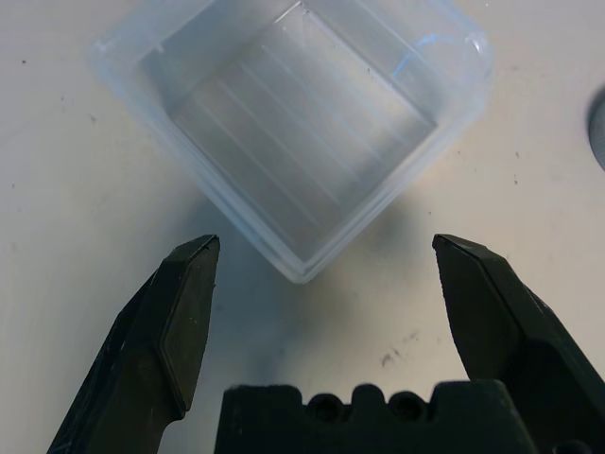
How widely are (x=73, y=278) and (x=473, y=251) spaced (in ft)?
0.532

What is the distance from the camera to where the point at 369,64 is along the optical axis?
178mm

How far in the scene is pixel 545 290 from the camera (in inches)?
6.26

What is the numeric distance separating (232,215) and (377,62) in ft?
0.329

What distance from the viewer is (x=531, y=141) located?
0.171 meters

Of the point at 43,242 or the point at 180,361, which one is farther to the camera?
the point at 43,242

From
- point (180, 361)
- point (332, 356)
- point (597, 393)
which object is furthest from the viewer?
point (332, 356)

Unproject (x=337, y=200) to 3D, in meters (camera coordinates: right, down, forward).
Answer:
(0.019, -0.012, 0.166)

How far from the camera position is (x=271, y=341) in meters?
0.158

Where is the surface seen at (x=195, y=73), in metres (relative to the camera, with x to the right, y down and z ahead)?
(-0.048, -0.073, 0.176)

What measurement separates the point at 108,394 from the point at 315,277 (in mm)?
103

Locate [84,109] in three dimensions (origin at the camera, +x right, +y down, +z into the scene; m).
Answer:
(-0.102, -0.057, 0.180)

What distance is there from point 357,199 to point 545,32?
12.6 cm

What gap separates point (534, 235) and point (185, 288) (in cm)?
14.9

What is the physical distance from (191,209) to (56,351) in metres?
0.084

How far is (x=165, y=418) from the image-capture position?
8.8cm

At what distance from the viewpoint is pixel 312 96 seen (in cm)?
17.6

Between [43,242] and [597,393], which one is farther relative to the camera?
[43,242]

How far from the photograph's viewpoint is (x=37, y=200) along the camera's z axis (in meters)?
0.172

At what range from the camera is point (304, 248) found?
6.46 inches

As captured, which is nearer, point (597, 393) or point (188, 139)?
point (597, 393)

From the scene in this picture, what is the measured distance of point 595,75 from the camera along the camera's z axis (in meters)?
0.175

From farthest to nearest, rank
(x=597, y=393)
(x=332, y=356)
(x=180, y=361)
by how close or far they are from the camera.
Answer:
(x=332, y=356), (x=180, y=361), (x=597, y=393)
